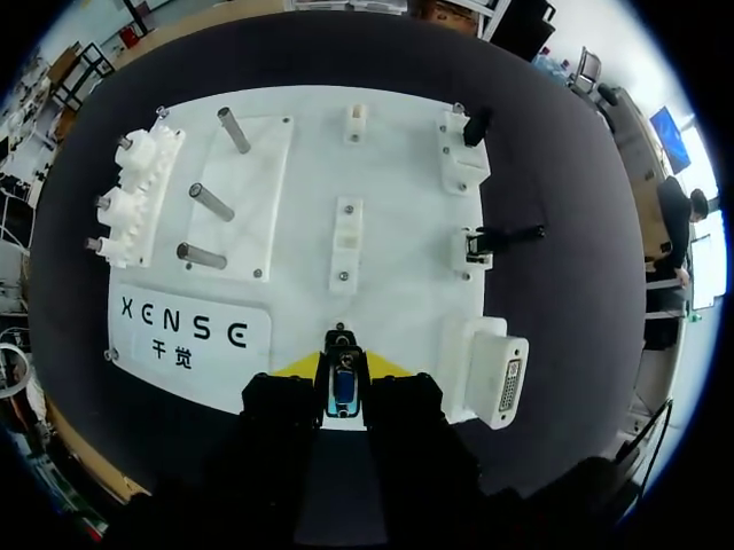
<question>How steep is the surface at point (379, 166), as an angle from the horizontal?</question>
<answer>1°.</answer>
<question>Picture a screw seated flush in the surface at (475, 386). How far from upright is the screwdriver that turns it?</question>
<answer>87°.</answer>
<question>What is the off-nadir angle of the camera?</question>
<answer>9°.</answer>
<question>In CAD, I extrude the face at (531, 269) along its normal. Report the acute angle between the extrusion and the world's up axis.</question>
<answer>0°.</answer>
